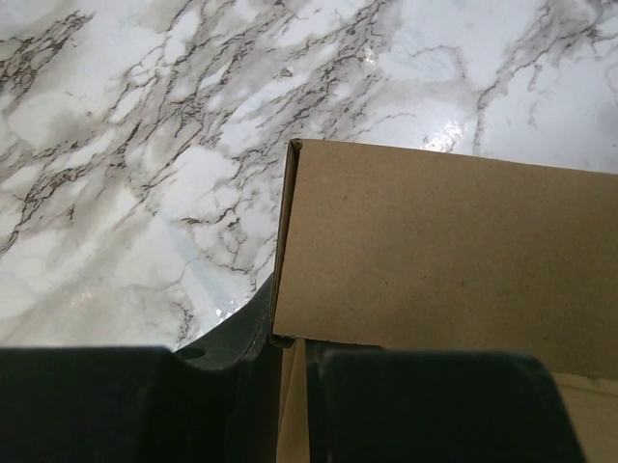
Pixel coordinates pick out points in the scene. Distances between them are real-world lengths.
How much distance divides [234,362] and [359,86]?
0.547 ft

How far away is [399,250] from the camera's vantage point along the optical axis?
8.5cm

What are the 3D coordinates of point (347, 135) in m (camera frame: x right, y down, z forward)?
(0.018, -0.051, 0.190)

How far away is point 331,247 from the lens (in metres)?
0.09

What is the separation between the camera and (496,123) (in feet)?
0.61

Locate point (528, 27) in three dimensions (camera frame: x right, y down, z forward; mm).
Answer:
(113, -109, 195)

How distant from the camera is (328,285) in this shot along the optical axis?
0.09 meters

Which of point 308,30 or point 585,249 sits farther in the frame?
point 308,30

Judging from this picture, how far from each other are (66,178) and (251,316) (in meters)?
0.16

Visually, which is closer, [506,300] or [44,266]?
[506,300]

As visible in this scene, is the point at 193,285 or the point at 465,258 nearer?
the point at 465,258

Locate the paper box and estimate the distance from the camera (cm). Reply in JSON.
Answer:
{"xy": [444, 251], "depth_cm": 8.4}

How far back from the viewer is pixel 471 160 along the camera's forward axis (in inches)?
3.52

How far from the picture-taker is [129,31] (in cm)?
20.8

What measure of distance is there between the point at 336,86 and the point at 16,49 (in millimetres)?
180

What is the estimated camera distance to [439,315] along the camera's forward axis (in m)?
0.08

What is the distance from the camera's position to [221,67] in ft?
0.66

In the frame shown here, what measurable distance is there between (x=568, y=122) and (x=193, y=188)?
18.9 cm
